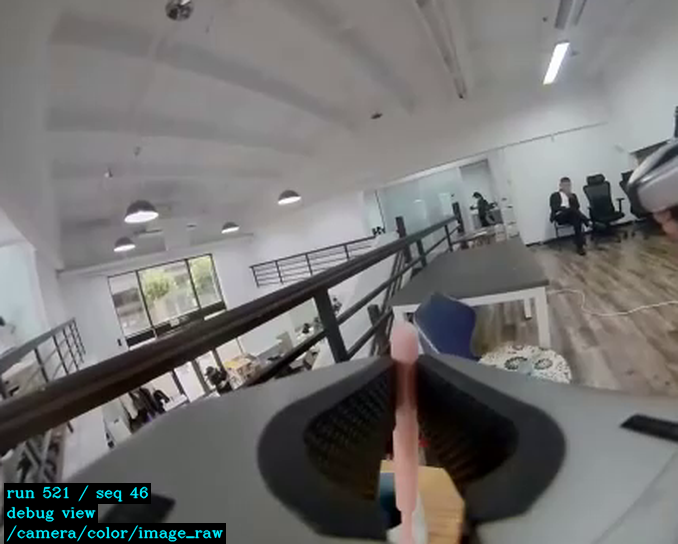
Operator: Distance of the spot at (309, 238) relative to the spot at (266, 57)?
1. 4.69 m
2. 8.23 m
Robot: 1
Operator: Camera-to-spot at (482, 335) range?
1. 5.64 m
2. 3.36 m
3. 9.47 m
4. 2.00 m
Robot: 4
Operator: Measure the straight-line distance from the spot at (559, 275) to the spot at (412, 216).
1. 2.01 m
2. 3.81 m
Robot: 2
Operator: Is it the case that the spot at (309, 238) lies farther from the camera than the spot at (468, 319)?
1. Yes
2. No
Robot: 1
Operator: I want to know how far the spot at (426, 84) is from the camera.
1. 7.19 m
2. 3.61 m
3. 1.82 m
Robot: 2
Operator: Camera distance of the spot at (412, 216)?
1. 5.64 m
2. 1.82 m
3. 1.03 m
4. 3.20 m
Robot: 1
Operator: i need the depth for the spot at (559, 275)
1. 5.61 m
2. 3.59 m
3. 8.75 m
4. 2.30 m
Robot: 4
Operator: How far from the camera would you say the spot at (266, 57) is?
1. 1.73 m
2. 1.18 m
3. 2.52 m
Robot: 3
